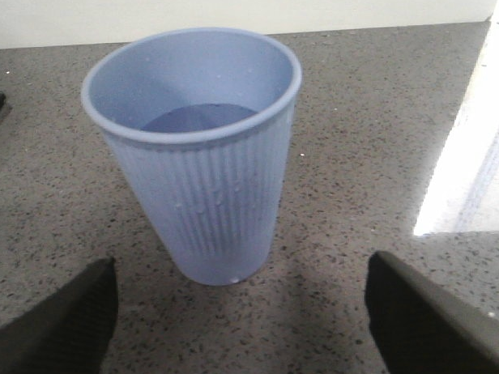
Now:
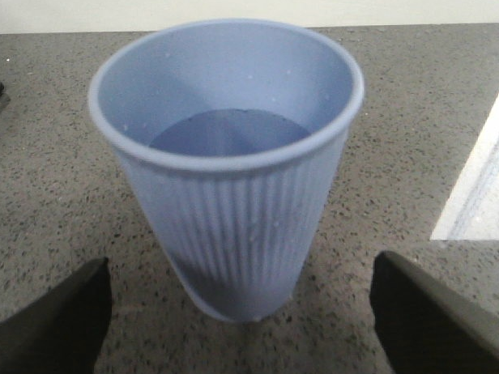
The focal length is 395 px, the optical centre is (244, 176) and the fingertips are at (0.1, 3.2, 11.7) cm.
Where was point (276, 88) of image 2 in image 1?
[241, 85]
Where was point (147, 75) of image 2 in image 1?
[131, 77]
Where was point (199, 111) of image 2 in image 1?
[178, 106]
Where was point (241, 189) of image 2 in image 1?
[204, 159]
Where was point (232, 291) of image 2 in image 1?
[210, 253]
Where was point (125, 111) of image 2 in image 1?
[113, 106]
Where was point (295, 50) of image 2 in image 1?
[253, 52]
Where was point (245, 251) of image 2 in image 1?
[214, 214]
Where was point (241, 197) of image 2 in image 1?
[204, 165]
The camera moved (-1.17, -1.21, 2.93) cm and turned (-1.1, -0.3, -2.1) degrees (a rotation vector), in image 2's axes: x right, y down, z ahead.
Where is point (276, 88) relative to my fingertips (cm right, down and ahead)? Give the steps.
Same point in image 1: (241, 85)
Lens distortion: small
Corrected for the turn = (241, 85) rotated by (1.1, 0.3, 2.1) degrees = (247, 77)
Parallax in x = 247 - 276 = -29 px
Pixels from centre = 247 - 244 = 3 px
Depth = (focal length * move right - pixels from centre * move ahead) / parallax = (395 * (-1.17) - 3 * 2.93) / (-29) = (-462.15 - 8.79) / (-29) = -470.94 / (-29) = 16.2 cm
Right of the camera = (x - centre x) * depth / focal length = (276 - 244) * 16.2 / 395 = 1.3 cm
Down from the camera = (y - centre y) * depth / focal length = (88 - 176) * 16.2 / 395 = -3.6 cm
From the fingertips = (right, down, depth) - fingertips = (1.3, -3.6, 16.2) - (0.1, 3.2, 11.7) = (1.2, -6.8, 4.5) cm
Would closing now pinch that exact spot? no
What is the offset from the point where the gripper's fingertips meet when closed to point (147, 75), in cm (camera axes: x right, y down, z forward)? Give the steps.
Same point in image 1: (131, 77)
Lens distortion: small
Corrected for the turn = (131, 77) rotated by (1.1, 0.3, 2.1) degrees = (137, 65)
Parallax in x = 137 - 147 = -10 px
Pixels from centre = 137 - 244 = -107 px
Depth = (focal length * move right - pixels from centre * move ahead) / parallax = (395 * (-1.17) - (-107) * 2.93) / (-10) = (-462.15 - (-313.51)) / (-10) = -148.64 / (-10) = 14.9 cm
Right of the camera = (x - centre x) * depth / focal length = (147 - 244) * 14.9 / 395 = -3.7 cm
Down from the camera = (y - centre y) * depth / focal length = (75 - 176) * 14.9 / 395 = -3.8 cm
From the fingertips = (right, down, depth) - fingertips = (-3.7, -3.8, 14.9) - (0.1, 3.2, 11.7) = (-3.8, -7.0, 3.2) cm
Would closing now pinch that exact spot? no
